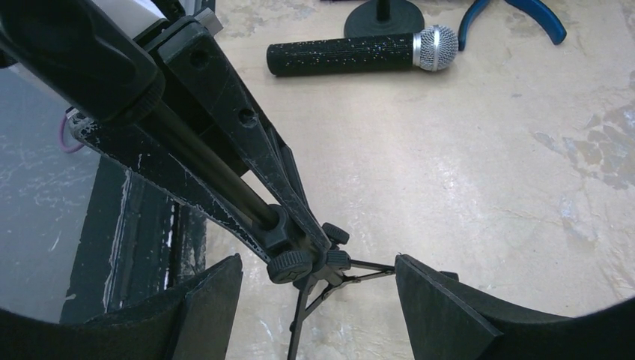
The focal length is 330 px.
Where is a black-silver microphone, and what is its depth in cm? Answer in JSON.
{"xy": [424, 49], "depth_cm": 37.0}
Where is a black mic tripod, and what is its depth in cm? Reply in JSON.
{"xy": [168, 115], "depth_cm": 9.5}
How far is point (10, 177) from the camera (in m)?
0.43
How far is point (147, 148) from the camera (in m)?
0.14
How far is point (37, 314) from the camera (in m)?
0.33
